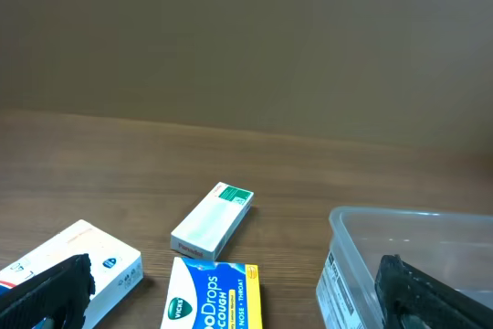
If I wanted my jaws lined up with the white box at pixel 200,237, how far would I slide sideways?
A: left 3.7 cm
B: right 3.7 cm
A

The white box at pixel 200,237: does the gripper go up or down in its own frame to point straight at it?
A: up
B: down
B

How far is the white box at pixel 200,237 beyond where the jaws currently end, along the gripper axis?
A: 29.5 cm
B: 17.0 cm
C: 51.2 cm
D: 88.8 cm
B

